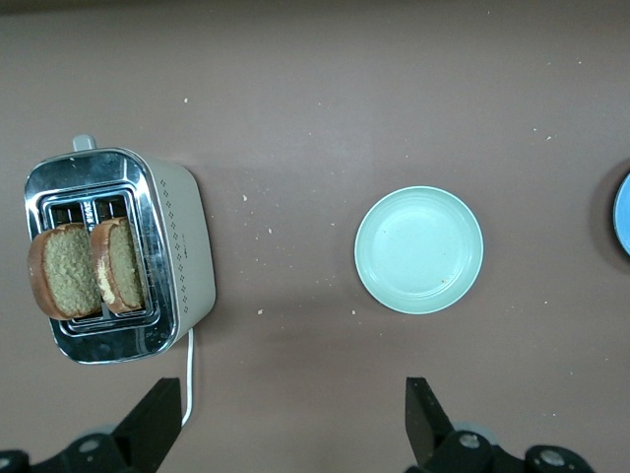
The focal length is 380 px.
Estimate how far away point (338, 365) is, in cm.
62.3
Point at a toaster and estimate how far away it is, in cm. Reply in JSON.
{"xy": [93, 184], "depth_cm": 42.1}
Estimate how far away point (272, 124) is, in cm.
59.1
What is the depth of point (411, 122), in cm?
58.8
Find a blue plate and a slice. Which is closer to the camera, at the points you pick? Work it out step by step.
Blue plate: at (418, 245), depth ≈ 59.7 cm
Slice: at (64, 286), depth ≈ 40.8 cm
Depths: 40.8 < 59.7
Closer: slice
